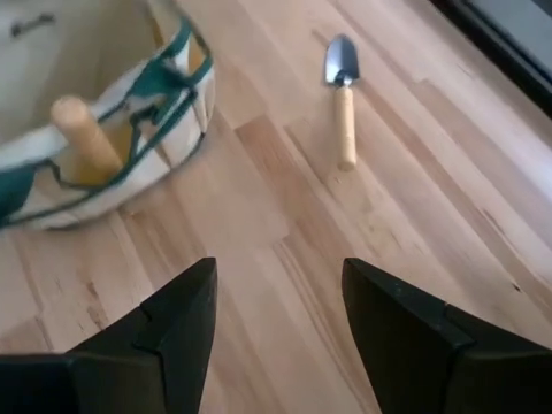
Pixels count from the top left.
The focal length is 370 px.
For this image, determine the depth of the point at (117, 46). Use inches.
~12.1 inches.

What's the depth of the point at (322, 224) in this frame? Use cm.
~33.8 centimeters.

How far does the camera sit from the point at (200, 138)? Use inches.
~13.8 inches.

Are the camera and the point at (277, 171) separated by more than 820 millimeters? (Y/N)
N.

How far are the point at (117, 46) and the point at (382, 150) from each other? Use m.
~0.258 meters.

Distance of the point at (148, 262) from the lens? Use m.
~0.319 meters.

